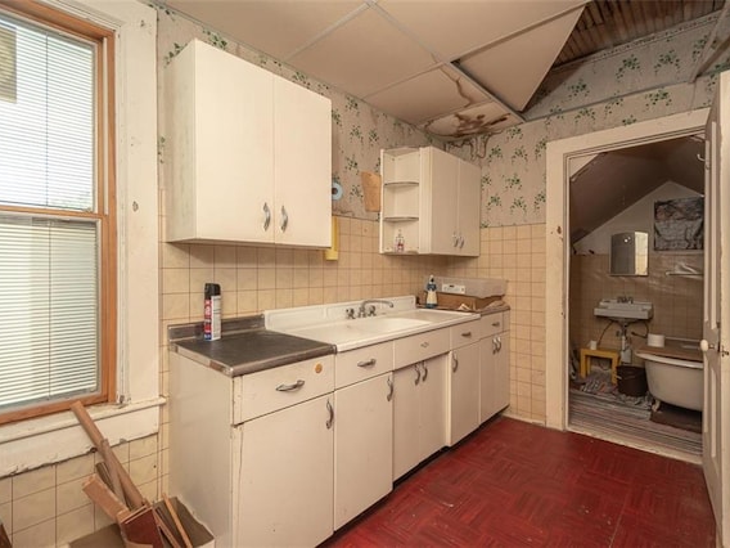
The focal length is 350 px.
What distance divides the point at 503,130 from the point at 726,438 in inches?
96.8

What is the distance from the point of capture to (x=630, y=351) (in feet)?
12.9

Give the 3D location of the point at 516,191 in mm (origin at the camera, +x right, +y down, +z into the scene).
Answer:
(1260, -689, 2901)

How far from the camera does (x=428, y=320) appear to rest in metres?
2.35

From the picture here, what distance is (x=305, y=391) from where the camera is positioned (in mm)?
1459

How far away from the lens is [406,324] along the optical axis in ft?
7.77

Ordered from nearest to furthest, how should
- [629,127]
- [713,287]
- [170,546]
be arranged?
1. [170,546]
2. [713,287]
3. [629,127]

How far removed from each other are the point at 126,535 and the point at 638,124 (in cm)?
343

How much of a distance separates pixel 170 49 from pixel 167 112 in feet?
1.02

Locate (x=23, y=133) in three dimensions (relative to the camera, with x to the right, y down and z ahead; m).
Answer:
(-1.28, -0.53, 1.38)

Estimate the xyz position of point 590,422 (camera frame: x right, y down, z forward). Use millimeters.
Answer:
(1825, 1198, 2794)

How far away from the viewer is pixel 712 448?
5.63 ft

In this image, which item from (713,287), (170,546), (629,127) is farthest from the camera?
(629,127)

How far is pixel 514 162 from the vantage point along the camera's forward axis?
9.51ft

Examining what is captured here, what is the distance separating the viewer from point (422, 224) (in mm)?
2593

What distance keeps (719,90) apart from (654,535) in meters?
2.04

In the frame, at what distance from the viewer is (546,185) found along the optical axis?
2.70 m

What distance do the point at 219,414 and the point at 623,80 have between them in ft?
10.4

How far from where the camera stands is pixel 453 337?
2.30 meters

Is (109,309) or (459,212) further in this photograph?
(459,212)

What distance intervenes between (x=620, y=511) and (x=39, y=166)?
3.07 meters

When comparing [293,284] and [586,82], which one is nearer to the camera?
[293,284]

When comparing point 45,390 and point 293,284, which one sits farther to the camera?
point 293,284
